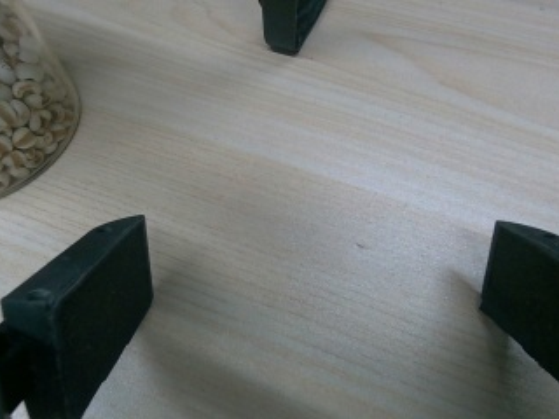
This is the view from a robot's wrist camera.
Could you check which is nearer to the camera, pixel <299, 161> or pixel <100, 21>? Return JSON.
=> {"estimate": "pixel <299, 161>"}
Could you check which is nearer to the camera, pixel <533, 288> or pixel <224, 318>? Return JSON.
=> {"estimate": "pixel <533, 288>"}
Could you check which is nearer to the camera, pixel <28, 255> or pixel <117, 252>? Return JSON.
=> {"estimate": "pixel <117, 252>"}
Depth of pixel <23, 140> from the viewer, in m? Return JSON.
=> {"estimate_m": 0.108}
